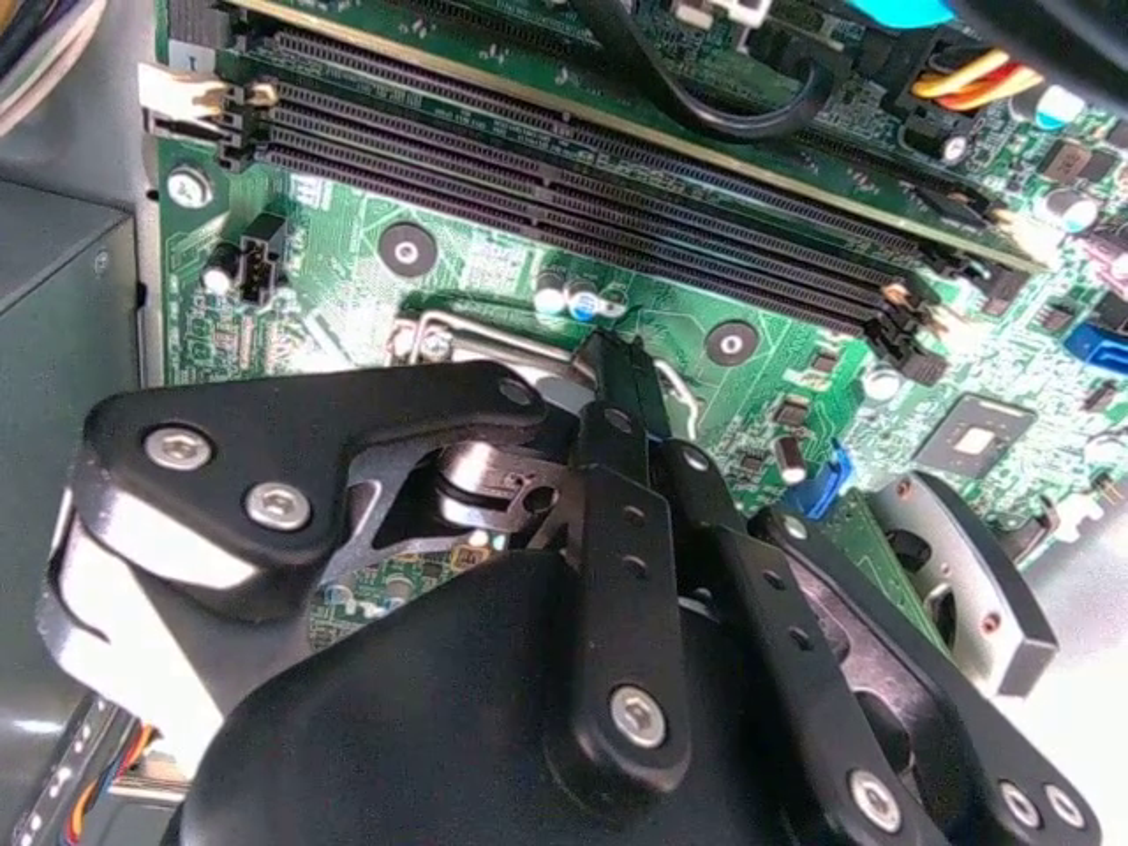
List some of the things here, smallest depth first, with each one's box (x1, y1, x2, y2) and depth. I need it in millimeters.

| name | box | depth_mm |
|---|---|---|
| orange and yellow wire | [911, 49, 1043, 111] | 90 |
| green RAM module | [236, 0, 1042, 271] | 97 |
| black cable | [569, 0, 834, 141] | 100 |
| green computer motherboard | [159, 0, 1128, 643] | 146 |

